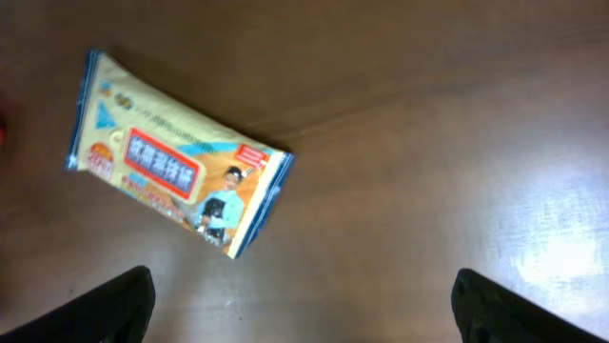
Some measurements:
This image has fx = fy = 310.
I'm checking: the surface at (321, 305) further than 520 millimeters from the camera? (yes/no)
No.
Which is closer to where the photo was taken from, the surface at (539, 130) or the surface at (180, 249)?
The surface at (539, 130).
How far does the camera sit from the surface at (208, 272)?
384 millimeters.
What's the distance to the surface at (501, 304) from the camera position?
72 millimeters.
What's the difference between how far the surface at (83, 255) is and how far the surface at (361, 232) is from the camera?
112 millimeters.
